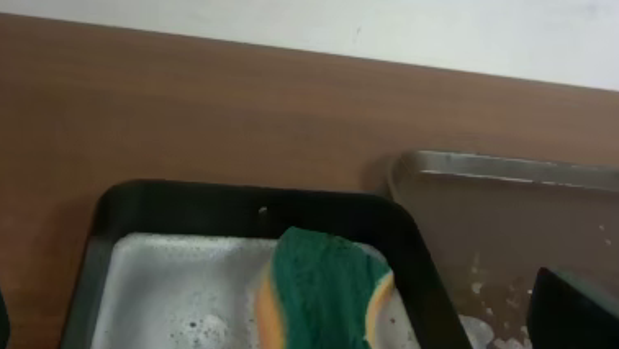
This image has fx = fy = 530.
**How far are the gripper fingertips from the sponge at pixel column 318, row 318?**
My estimate: 18.2 cm.

